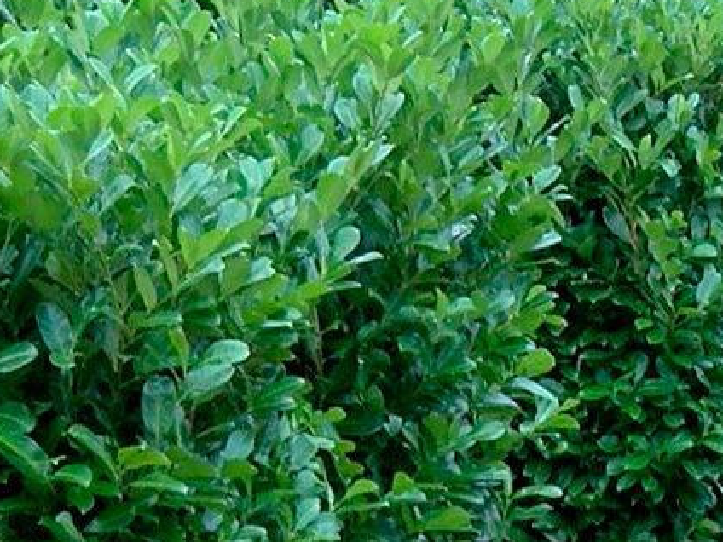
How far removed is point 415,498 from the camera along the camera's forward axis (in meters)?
3.11

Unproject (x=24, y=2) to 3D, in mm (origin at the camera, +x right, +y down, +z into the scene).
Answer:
(-761, -611, 3848)

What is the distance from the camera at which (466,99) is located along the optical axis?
344cm

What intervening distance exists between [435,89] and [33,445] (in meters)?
1.23

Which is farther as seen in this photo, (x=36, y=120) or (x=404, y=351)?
(x=404, y=351)

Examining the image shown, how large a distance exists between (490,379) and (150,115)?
36.8 inches

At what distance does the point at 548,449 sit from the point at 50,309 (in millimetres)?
2005

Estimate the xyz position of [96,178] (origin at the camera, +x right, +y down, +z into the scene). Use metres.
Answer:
(-0.39, -0.14, 2.53)

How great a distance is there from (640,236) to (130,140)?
6.76 ft

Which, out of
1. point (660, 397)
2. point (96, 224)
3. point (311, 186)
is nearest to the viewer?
point (96, 224)

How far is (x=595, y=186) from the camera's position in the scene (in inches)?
171

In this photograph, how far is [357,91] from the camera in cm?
330

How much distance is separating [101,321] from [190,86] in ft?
3.19

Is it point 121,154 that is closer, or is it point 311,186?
point 121,154

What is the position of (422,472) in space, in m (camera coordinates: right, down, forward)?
(0.12, 0.39, 3.22)

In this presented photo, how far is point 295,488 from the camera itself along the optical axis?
281cm

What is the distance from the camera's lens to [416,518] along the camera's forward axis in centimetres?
320

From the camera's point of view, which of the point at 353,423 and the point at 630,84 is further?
the point at 630,84

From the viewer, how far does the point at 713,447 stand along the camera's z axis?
14.4 ft

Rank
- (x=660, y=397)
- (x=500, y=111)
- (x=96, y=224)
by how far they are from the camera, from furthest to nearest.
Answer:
(x=660, y=397) > (x=500, y=111) > (x=96, y=224)

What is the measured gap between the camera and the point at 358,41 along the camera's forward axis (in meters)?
3.43

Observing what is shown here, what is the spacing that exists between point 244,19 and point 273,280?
153cm

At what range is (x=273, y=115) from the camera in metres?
3.31
